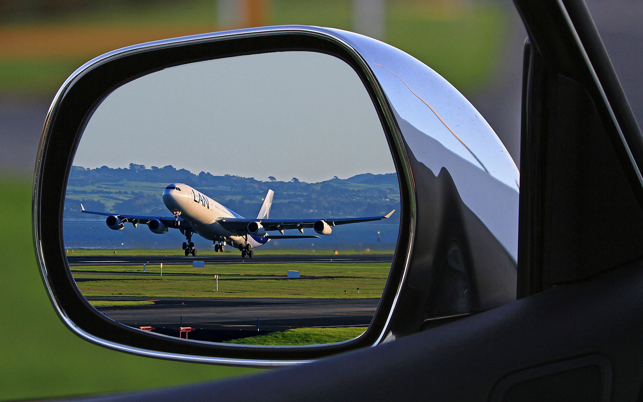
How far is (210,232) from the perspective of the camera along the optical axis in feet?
83.6

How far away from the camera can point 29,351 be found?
13.1m

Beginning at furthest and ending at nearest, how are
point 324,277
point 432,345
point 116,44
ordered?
1. point 116,44
2. point 324,277
3. point 432,345

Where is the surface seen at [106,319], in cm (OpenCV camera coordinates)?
(-66, 37, 176)

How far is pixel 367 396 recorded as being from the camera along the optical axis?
788 millimetres

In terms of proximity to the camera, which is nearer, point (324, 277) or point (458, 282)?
point (458, 282)

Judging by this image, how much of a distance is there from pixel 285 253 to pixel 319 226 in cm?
2548

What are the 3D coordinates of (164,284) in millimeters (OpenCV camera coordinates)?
(-8174, 4372, 29776)

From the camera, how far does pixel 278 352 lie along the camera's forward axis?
1.46 metres

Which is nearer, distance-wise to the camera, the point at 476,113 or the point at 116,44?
the point at 476,113

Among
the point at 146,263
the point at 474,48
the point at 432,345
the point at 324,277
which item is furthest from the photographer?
the point at 146,263

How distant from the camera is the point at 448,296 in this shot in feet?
3.32

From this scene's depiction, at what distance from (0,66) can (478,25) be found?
79.0 ft

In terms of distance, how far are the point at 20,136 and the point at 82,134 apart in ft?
108

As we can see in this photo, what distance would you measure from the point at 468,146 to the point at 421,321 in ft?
1.09

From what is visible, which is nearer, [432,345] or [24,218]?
[432,345]

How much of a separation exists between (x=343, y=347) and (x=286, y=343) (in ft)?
0.62

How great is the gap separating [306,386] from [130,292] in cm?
2381

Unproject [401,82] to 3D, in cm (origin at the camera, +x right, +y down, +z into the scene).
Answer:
(15, -23, 110)

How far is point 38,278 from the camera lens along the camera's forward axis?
18000mm

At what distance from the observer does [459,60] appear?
43.4 feet

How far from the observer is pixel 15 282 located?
65.0 ft

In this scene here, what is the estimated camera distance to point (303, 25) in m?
1.41
